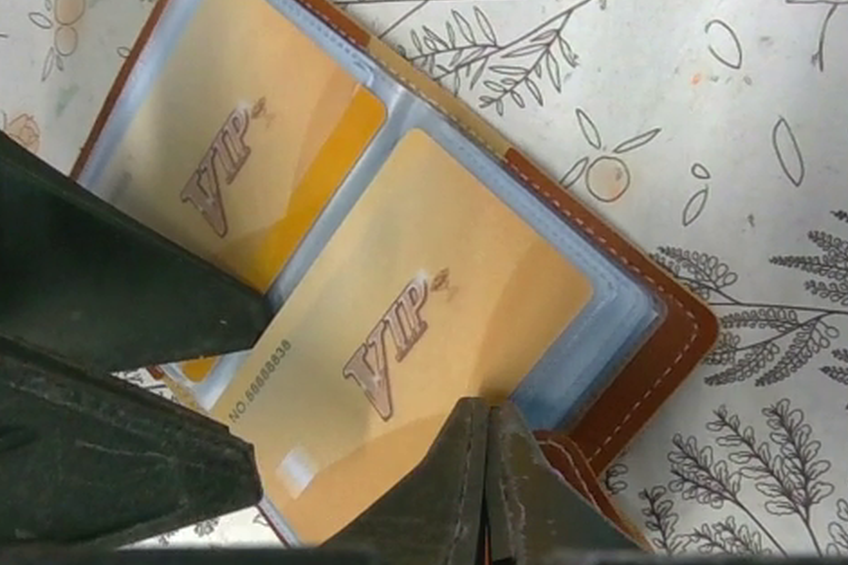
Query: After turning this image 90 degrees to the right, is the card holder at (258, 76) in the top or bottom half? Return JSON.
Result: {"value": "top"}
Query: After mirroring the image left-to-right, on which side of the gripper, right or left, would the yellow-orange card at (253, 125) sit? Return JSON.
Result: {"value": "right"}
